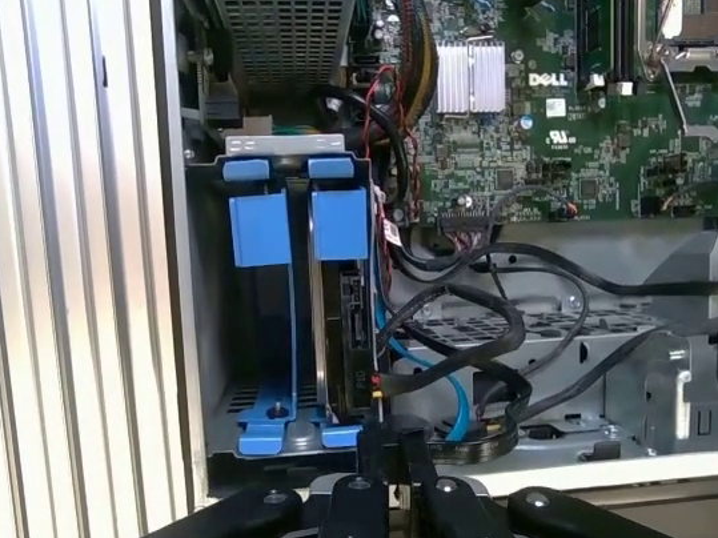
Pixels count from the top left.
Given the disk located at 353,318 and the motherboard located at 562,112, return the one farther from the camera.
the motherboard
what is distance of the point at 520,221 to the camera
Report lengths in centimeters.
35.5 centimeters
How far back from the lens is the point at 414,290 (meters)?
0.359 meters
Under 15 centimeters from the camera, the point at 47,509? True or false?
false
